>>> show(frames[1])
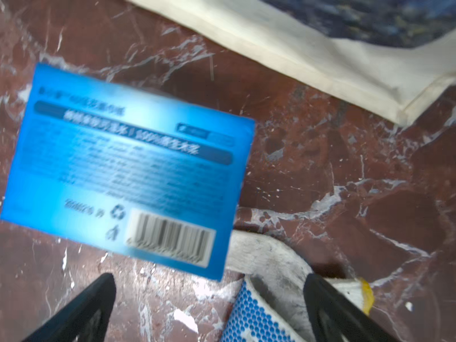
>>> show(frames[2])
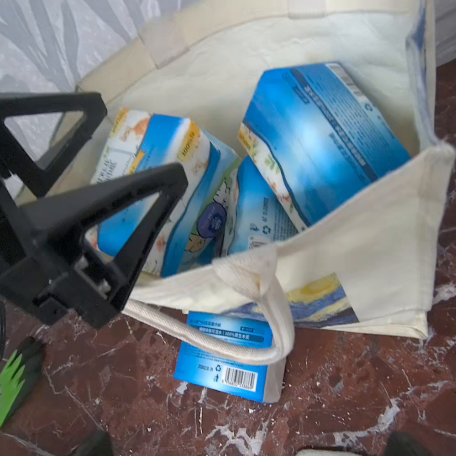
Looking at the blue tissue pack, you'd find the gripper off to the left in this shot.
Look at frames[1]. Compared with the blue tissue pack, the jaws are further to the right in the image.
